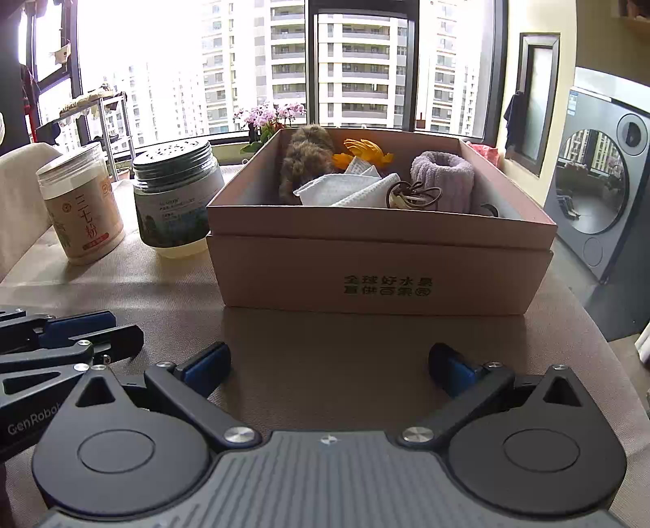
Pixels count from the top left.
I'd like the distance from the camera to the point at (159, 40). Roughly is fine.
I'd estimate 1.4 metres.

How far into the scene is the point at (494, 95), counting from the camera? Roughly is fine.
1.7 metres, roughly.

Quick one: how much further out is the point at (471, 103) than the point at (535, 194)? Roughly is fine.
0.3 metres more distance.

does the camera sit more than 0.08 metres from the point at (463, 349)
(yes/no)
Yes.

How far into the scene is the point at (246, 311), counting from the camera? Roughly is fine.
It's about 0.2 metres away.

